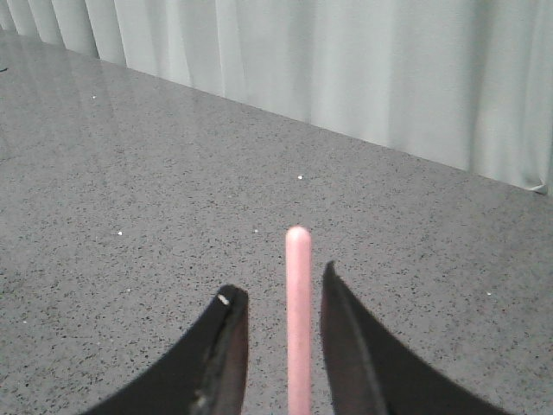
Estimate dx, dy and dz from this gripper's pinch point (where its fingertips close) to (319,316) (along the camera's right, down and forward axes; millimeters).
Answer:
(36, 70, 250)

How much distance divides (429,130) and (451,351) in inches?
12.53

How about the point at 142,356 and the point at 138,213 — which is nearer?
the point at 142,356

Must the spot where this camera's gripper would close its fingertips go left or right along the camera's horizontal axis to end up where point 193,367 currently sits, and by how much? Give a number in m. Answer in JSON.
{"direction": "left", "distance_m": 0.017}

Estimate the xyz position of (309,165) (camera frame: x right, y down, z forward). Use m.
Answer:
(0.049, -0.043, 0.577)

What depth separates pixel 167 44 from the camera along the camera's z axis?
82.0cm

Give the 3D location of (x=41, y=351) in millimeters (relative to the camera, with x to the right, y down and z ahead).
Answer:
(-185, 123, 342)

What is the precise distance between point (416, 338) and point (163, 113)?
54.9cm

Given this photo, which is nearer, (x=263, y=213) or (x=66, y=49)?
(x=263, y=213)

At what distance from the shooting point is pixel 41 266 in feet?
1.387

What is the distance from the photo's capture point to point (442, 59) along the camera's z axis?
0.512 metres

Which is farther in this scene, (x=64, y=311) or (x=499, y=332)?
(x=64, y=311)

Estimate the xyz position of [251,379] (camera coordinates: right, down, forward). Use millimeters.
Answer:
(-16, 136, 319)

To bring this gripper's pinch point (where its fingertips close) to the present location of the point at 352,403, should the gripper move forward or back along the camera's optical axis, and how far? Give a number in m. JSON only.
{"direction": "back", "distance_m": 0.038}

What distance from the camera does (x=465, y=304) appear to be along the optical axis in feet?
1.233

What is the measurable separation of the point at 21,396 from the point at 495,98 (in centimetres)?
55.4

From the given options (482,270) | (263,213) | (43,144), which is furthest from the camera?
(43,144)

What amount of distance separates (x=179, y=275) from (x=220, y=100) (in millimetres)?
437

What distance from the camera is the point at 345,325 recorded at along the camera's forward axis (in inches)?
3.47

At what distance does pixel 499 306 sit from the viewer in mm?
373

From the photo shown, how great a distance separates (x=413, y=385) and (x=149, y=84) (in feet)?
2.834

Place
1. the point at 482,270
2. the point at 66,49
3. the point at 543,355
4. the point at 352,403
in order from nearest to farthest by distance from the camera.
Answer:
the point at 352,403, the point at 543,355, the point at 482,270, the point at 66,49

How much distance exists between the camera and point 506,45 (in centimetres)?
47.4

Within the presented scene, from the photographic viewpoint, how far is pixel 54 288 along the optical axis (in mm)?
398

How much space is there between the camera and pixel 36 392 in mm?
313

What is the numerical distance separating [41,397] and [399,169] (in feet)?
1.504

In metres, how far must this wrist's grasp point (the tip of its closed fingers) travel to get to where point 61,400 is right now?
0.271
